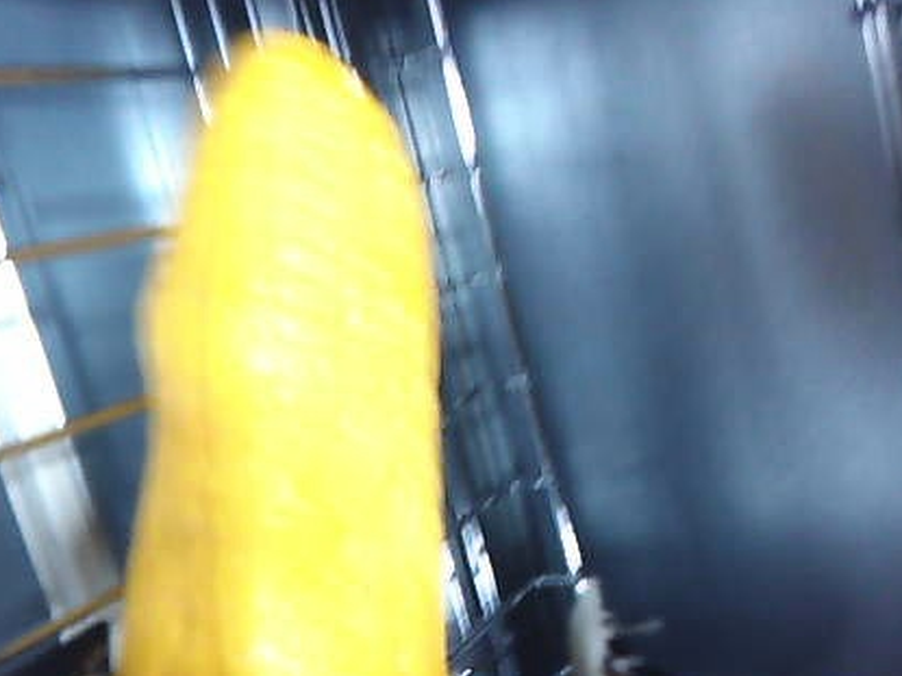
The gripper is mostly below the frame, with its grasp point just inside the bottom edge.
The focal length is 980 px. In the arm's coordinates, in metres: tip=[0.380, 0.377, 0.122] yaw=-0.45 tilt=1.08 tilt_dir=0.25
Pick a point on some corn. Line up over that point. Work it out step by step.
Corn: pixel (281, 572)
Going straight down, the gripper lands at: (351, 649)
Offset right in the picture ≈ -0.024 m
Offset up in the picture ≈ 0.007 m
Picture right, in the arm's axes = (cos(yaw), sin(yaw)) = (cos(-0.45), sin(-0.45)) = (0.900, -0.435)
Picture up, in the arm's axes = (-sin(yaw), cos(yaw)) = (0.435, 0.900)
Move = offset right × picture right + offset up × picture up = -0.024 × (0.900, -0.435) + 0.007 × (0.435, 0.900) = (-0.019, 0.017) m
New position = tip + move = (0.380, 0.377) + (-0.019, 0.017) = (0.361, 0.394) m
Distance to move = √((-0.019)² + 0.017²) = 0.025 m
Lined up already (within 0.02 m)? 0.025 ≥ 0.02, so no
